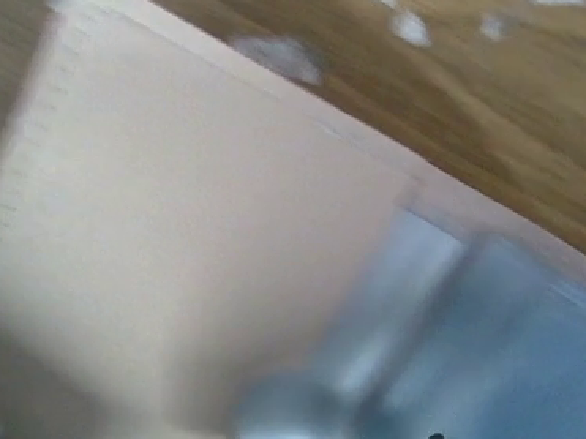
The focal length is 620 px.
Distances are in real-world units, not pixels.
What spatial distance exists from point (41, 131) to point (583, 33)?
92 mm

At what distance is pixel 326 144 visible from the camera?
10.9 cm

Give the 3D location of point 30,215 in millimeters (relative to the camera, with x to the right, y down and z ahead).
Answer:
(-46, -1, 107)

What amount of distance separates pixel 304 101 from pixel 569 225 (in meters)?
0.05

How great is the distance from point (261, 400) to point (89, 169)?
5.2 centimetres

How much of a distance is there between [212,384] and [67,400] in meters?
0.03

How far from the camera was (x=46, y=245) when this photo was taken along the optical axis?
0.11 metres

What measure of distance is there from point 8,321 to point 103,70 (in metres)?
0.05

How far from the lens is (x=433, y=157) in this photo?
0.11 metres

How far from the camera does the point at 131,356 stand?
0.11 metres

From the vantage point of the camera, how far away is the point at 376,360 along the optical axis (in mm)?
114

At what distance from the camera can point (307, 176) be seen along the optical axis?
109 mm

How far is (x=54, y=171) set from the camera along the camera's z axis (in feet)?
0.35

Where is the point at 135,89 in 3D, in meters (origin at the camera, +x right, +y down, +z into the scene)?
(-0.026, -0.022, 0.104)

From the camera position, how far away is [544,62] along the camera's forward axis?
10.6 centimetres

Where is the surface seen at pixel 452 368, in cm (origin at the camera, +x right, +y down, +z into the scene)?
(2.9, 2.7, 11.2)

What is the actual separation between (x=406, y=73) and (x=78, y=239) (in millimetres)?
66

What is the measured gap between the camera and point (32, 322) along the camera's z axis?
0.11 m
